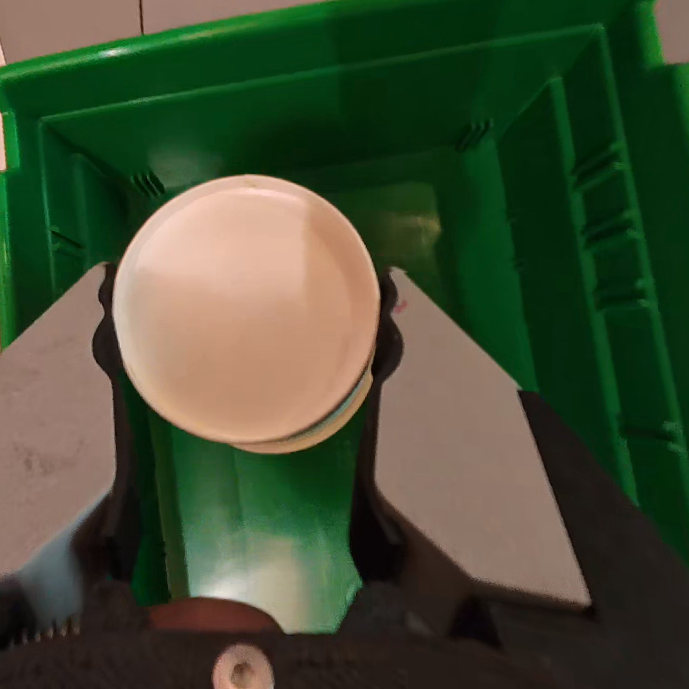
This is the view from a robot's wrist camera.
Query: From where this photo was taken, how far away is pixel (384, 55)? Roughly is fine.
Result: Depth: 7 inches.
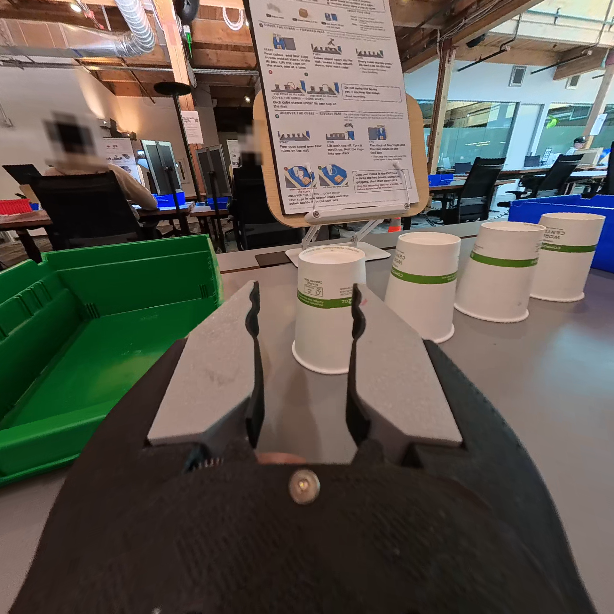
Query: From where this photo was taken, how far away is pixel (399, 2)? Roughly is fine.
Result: Depth: 168 inches.
